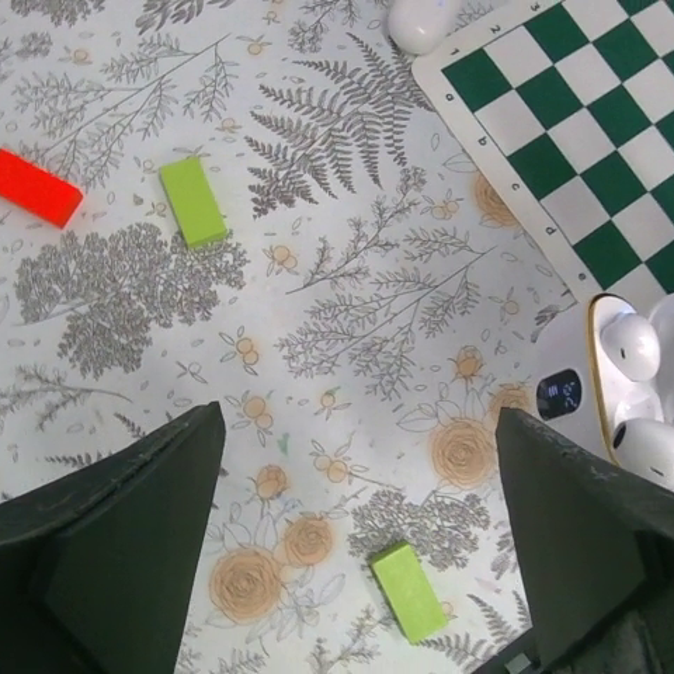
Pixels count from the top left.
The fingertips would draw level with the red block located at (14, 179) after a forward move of 21.0 cm.
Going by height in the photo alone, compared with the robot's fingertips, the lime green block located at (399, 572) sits lower.
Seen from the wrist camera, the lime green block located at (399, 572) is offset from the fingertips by 2.1 cm to the right.
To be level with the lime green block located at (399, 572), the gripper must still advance 3.8 cm.
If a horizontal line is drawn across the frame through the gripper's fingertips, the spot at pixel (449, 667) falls below it.
